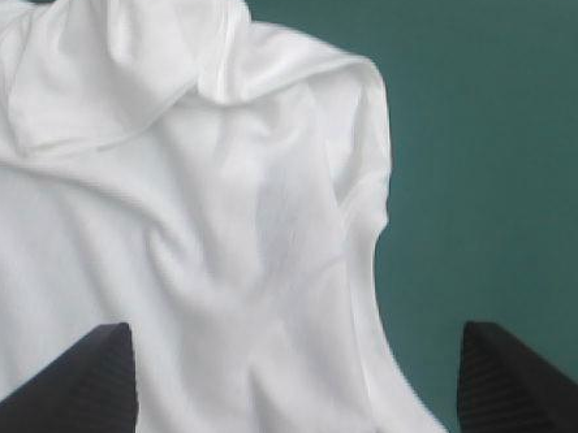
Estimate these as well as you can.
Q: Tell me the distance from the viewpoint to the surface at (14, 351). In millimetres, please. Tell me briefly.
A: Looks like 313 mm.
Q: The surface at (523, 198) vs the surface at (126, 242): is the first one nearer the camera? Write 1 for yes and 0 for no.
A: 0
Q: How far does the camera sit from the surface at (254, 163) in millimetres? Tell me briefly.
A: Roughly 326 mm from the viewpoint.
